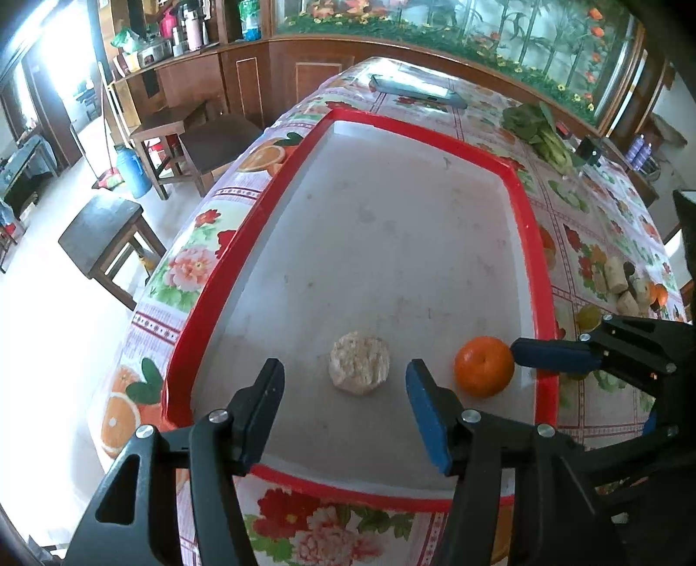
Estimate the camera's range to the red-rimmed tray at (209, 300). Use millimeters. 125
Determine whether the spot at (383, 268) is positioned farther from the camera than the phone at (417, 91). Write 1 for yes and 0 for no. 0
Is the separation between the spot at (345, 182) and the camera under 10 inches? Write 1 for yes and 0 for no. 1
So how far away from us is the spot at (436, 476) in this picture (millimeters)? 113
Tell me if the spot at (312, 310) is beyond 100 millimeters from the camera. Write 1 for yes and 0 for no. 1
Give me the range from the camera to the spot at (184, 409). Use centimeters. 10.6
